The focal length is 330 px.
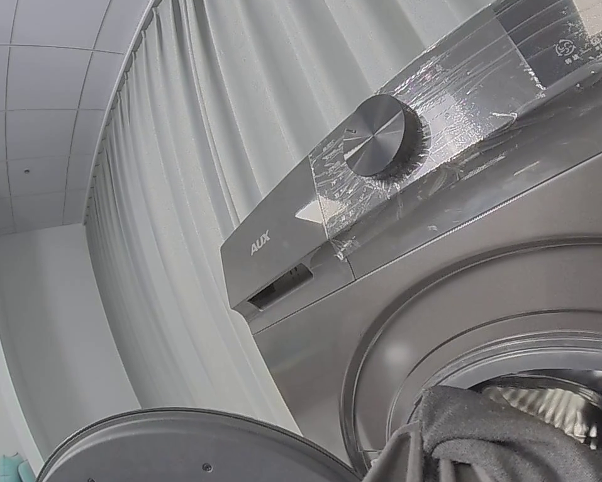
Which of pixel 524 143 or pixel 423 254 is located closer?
pixel 524 143

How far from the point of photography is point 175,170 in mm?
1741

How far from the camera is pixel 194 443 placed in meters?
0.30

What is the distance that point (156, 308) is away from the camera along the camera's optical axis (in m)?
2.30

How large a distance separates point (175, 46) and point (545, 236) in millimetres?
2092

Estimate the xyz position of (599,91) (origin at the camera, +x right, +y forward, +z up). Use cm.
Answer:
(14.9, 11.4, 8.5)

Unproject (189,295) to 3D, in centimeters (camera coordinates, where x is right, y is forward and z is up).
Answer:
(-59.8, 178.2, -27.8)

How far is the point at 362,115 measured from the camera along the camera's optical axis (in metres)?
0.23

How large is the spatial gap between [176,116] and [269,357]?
163.1 cm

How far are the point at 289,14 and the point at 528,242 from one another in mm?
1195

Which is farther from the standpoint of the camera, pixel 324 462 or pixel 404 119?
pixel 324 462

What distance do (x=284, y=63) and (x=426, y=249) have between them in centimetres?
108.8

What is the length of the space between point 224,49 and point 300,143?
676mm

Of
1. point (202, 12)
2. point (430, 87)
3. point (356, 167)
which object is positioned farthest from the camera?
point (202, 12)

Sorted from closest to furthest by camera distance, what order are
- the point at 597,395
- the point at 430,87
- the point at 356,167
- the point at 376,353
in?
1. the point at 430,87
2. the point at 356,167
3. the point at 376,353
4. the point at 597,395

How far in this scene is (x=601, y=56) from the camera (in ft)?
0.35

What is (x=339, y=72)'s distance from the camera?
3.051 ft

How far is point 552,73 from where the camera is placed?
0.13 m

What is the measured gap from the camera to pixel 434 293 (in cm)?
22.3

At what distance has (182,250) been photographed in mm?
1757

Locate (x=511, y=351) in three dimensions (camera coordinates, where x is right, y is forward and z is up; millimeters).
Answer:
(138, 183, -77)

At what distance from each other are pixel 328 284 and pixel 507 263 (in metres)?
0.16

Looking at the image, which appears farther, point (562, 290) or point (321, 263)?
point (321, 263)
